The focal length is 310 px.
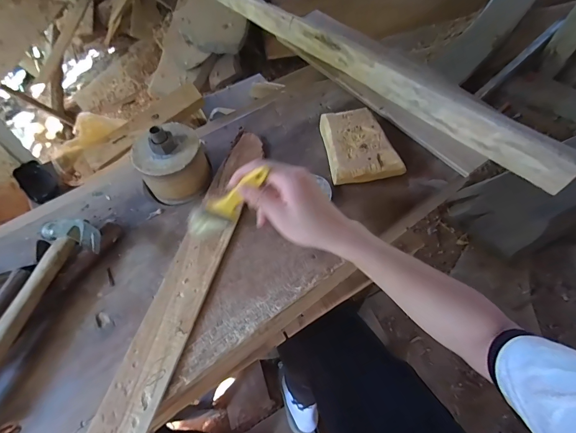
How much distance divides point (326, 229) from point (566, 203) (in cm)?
136.7

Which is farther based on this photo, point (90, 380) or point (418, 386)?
point (418, 386)

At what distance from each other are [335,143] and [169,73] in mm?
1361

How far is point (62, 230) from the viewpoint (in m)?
0.429

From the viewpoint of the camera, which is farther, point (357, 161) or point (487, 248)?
point (487, 248)

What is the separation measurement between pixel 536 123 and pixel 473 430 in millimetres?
1411

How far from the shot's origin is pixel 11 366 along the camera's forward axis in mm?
381

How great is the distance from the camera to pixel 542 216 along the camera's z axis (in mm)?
1292

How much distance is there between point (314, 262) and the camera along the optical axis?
438 millimetres

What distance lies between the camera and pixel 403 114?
55.3cm

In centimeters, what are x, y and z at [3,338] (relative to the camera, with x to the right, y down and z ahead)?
(-33.7, 14.5, 36.6)

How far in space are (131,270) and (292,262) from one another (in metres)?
0.229

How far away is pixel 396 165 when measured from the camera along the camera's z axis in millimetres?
480

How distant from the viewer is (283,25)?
0.676 meters

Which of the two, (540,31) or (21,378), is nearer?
(21,378)

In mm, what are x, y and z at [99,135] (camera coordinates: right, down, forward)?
(-389, -167, 649)

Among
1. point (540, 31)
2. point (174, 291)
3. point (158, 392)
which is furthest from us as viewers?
point (540, 31)

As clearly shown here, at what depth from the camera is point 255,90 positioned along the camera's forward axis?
733 millimetres

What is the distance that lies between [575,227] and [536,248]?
252 millimetres

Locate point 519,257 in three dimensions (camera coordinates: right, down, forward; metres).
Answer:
(0.846, 0.149, 1.144)

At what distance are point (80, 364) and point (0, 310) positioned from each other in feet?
0.395

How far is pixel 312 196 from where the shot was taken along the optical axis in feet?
1.161

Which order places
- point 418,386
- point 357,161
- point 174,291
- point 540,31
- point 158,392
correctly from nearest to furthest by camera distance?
point 158,392 < point 174,291 < point 357,161 < point 418,386 < point 540,31
